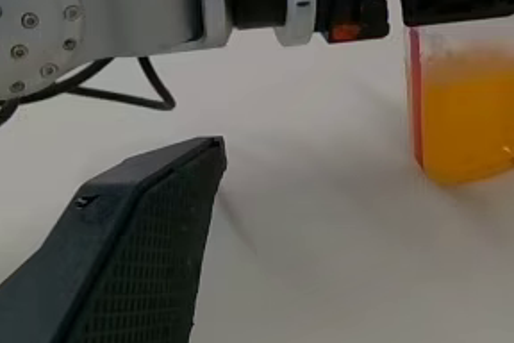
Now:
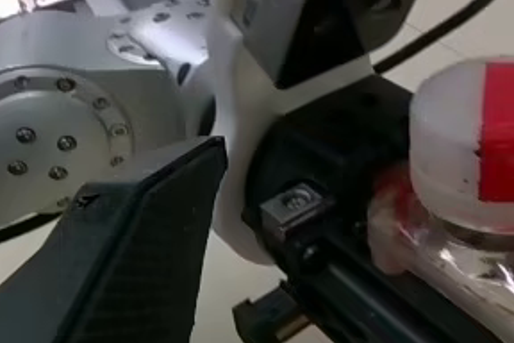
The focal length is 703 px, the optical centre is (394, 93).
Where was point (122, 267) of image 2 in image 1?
on the gripper
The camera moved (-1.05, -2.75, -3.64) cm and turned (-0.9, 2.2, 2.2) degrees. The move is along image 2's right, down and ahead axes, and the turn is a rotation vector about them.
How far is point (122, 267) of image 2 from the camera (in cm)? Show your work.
Match in image 1: it moves with the camera, so can't triangulate
Depth ~ 6.8 cm
